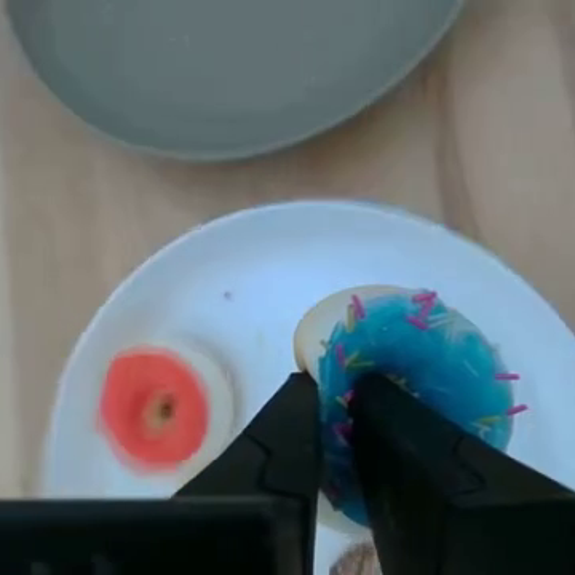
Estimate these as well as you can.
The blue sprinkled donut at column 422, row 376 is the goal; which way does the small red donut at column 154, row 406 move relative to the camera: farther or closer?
closer

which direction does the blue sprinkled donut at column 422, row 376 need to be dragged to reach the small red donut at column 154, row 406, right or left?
left

